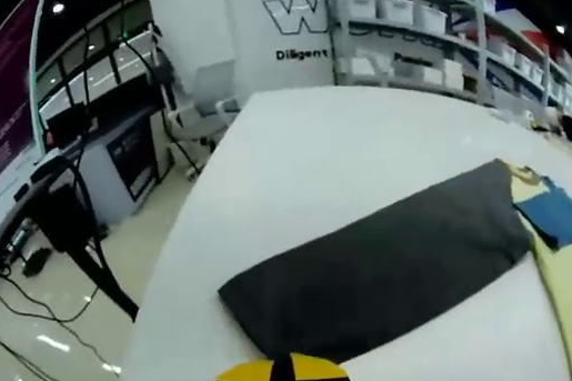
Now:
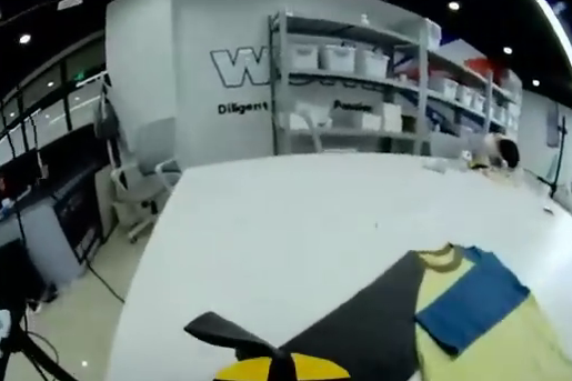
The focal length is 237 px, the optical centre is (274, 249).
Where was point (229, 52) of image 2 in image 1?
[282, 2]
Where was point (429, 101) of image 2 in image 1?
[489, 64]
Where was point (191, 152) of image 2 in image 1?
[250, 96]
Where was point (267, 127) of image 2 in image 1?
[327, 73]
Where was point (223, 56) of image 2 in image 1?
[277, 5]
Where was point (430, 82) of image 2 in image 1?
[488, 45]
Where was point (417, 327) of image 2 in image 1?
[519, 214]
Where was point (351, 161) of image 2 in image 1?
[422, 96]
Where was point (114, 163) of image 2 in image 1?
[170, 107]
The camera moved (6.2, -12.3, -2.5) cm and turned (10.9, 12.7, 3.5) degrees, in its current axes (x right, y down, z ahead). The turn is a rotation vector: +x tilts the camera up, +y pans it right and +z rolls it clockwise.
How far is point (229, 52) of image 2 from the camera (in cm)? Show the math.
Match in image 1: (282, 2)
Lens distortion: too large to triangulate
Depth by eye: about 174.1 cm
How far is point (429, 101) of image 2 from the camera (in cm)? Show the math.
Match in image 1: (489, 64)
Lens distortion: too large to triangulate
Depth by eye: about 228.2 cm
